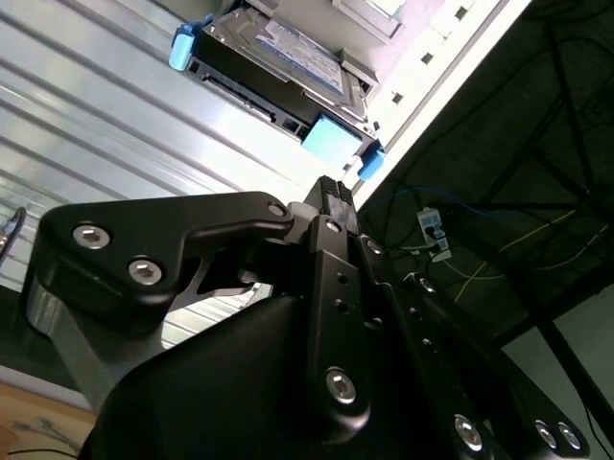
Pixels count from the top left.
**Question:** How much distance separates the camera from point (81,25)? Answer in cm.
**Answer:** 31.5 centimeters.

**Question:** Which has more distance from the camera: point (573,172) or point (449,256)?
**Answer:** Point (449,256).

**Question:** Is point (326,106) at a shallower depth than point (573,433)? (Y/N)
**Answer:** N.

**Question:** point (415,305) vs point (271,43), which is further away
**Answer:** Point (271,43).

